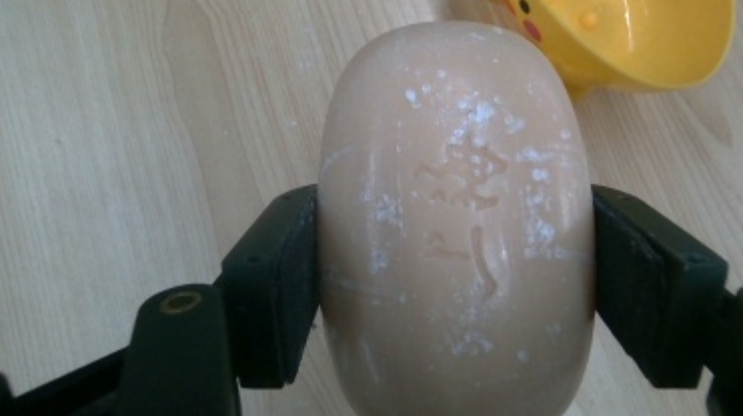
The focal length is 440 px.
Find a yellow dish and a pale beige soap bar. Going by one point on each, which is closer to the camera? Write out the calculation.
Yellow dish: at (625, 15), depth ≈ 18.0 cm
Pale beige soap bar: at (455, 209), depth ≈ 7.6 cm
Depths: 7.6 < 18.0
Answer: pale beige soap bar
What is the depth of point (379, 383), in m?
0.077
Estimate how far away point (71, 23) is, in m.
0.193
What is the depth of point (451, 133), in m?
0.079
